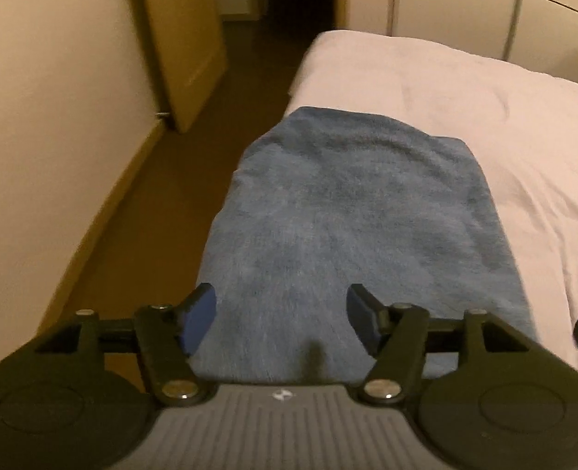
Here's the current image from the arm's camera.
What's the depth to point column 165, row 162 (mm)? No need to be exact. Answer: Depth: 1624 millimeters.
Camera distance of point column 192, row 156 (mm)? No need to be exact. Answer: About 1639 millimeters from the camera.
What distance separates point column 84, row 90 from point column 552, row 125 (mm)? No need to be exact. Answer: Straight line: 1563 millimeters.
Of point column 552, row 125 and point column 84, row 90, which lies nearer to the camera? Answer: The nearer one is point column 552, row 125.
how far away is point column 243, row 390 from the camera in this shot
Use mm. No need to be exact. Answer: Its depth is about 65 millimeters.
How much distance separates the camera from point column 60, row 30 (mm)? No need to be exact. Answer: I'd say 840 millimeters.
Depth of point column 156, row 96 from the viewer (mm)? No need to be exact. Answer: Its depth is about 1608 millimeters.
